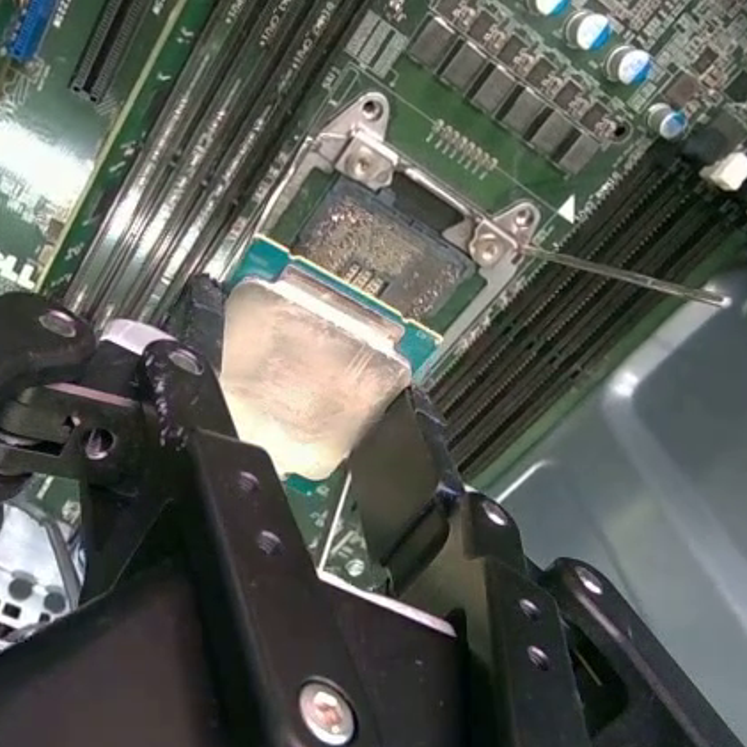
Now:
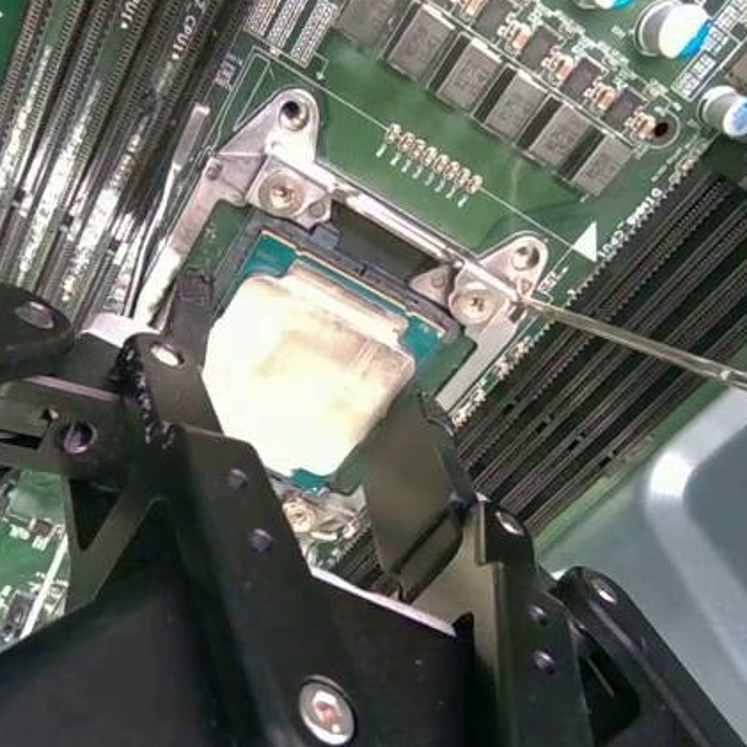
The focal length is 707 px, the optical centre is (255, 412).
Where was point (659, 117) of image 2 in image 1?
[618, 123]
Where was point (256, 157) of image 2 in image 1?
[344, 138]
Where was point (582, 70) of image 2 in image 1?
[568, 88]
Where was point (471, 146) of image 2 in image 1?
[491, 137]
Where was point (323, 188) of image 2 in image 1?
[390, 162]
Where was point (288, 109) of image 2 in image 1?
[368, 106]
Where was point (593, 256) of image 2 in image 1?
[571, 219]
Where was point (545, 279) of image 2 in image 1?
[537, 234]
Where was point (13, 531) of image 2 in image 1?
hidden
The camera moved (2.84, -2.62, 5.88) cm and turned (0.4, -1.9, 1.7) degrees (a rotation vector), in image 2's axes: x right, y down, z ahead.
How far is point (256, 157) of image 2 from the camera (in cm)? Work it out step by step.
In image 1: (344, 138)
Lens distortion: small
Corrected for the turn = (344, 138) rotated by (-0.4, 1.9, -1.7) degrees = (360, 140)
Shift in x = 360 - 256 = 104 px
Pixels from centre = 360 - 255 = 105 px
Depth = (focal length * move right - pixels from centre * move ahead) / shift = (707 * 2.84 - 105 * 5.88) / 104 = (2007.88 - 617.4) / 104 = 1390.48 / 104 = 13.4 cm
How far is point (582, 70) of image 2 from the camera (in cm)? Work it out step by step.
In image 1: (568, 88)
Lens distortion: small
Corrected for the turn = (568, 88) rotated by (-0.4, 1.9, -1.7) degrees = (586, 79)
Shift in y = 79 - 70 = 9 px, too small to triangulate
Depth ~ 12.4 cm
